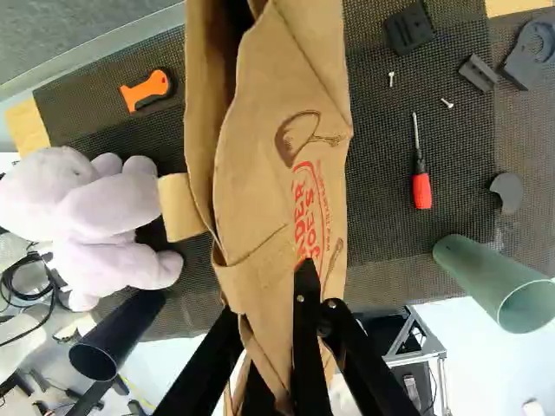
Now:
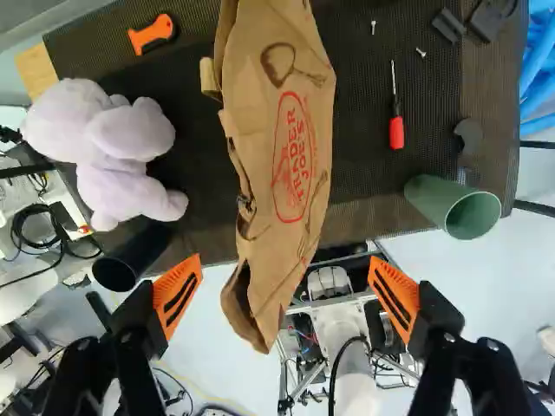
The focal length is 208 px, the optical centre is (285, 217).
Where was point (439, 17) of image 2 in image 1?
[467, 65]
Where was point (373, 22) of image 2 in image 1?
[391, 74]
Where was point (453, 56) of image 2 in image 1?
[485, 106]
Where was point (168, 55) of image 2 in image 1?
[164, 111]
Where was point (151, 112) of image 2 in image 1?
[140, 177]
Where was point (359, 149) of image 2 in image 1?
[378, 207]
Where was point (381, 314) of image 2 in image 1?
[406, 379]
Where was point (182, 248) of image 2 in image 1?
[178, 309]
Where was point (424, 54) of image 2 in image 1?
[451, 104]
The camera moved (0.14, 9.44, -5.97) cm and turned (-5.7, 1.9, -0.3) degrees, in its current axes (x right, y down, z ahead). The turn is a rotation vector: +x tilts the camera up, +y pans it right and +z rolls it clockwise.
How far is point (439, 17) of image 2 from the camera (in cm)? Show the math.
Same point in image 1: (467, 65)
Lens distortion: too large to triangulate
Estimated depth ~ 36.5 cm
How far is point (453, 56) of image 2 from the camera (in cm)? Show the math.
Same point in image 1: (485, 106)
Lens distortion: too large to triangulate
Estimated depth ~ 39.1 cm
